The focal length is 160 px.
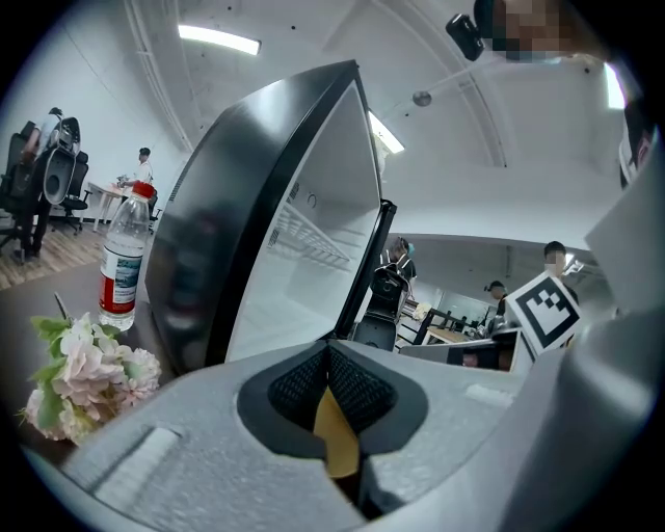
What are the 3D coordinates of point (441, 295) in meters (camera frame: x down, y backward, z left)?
(1.008, -4.299, -3.510)

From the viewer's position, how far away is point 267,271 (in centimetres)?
43.6

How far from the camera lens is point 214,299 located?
106mm

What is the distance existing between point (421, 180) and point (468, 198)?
100.0 cm

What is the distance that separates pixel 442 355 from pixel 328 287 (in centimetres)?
39.1

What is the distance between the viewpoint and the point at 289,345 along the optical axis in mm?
267

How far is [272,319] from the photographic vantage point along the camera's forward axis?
13.18 inches

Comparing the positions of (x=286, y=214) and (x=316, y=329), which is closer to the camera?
(x=286, y=214)

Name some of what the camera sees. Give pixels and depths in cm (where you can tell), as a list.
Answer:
- water bottle (125, 259)
- small bouquet (83, 374)
- fridge (260, 208): 11.4 cm
- tan container (335, 442)

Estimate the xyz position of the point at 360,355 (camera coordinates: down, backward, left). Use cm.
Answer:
(5.5, -8.4, -1.8)

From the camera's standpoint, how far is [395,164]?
2.792 metres

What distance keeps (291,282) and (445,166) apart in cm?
333.3

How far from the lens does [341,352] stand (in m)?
0.090

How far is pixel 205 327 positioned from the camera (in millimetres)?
102

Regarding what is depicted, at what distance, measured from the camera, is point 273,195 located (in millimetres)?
120

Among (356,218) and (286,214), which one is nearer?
(286,214)

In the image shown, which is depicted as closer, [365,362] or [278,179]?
[365,362]

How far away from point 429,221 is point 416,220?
10.54 inches
